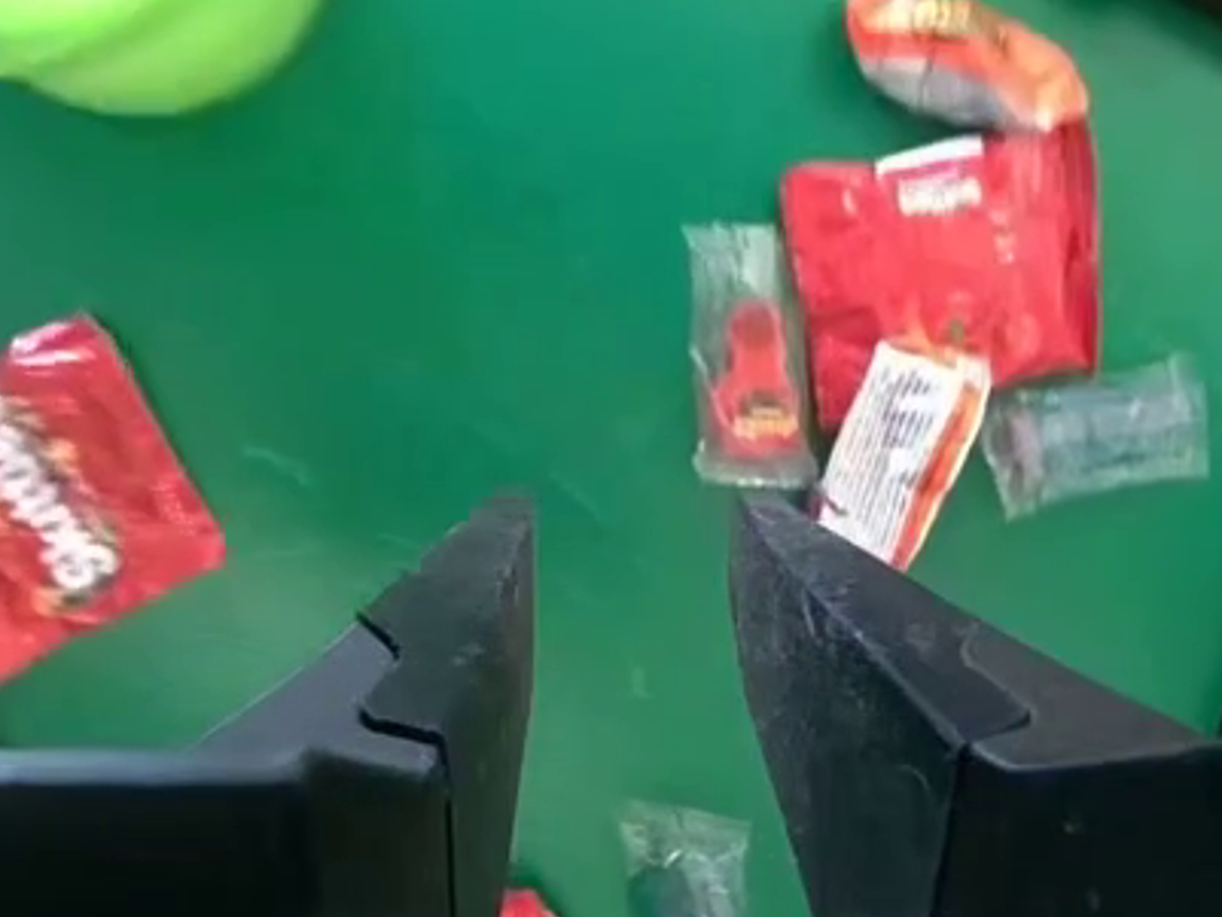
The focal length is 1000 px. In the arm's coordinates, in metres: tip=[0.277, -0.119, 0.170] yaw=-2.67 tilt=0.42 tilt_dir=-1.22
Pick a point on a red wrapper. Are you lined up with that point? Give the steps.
Red wrapper: at (28, 495)
Going straight down, the gripper lands at: (561, 478)
Offset right in the image ~ -0.144 m
Offset up in the image ~ -0.005 m
Image right, in the arm's axes = (cos(yaw), sin(yaw)) = (cos(-2.67), sin(-2.67)) = (-0.891, -0.454)
Image up, in the arm's axes = (-sin(yaw), cos(yaw)) = (0.454, -0.891)
Move = offset right * image right + offset up * image up = -0.144 * (-0.891, -0.454) + (-0.005) * (0.454, -0.891) = (0.126, 0.070) m
New position = tip + move = (0.277, -0.119) + (0.126, 0.070) = (0.403, -0.049) m
Length of the move = sqrt(0.126**2 + 0.070**2) = 0.144 m
Lined up (within 0.02 m)? 0.144 >= 0.02, so no
